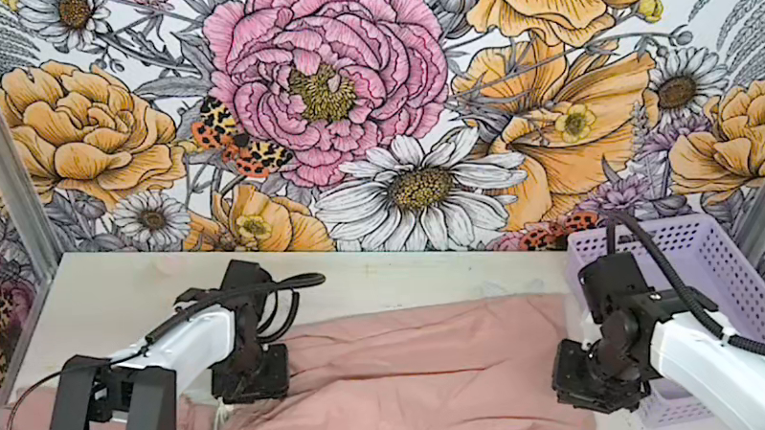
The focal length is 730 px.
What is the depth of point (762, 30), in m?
0.977
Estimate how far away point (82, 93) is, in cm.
103.9
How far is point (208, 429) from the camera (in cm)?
101.0
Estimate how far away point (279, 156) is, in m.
1.121
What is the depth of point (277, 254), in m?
1.260
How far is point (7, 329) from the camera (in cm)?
113.9
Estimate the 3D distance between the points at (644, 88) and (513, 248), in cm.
34.2
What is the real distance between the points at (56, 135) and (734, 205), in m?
1.085
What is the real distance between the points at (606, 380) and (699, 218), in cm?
53.8
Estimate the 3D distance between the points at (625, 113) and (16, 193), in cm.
93.6
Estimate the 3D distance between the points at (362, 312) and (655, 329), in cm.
58.5
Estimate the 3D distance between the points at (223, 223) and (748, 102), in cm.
82.9
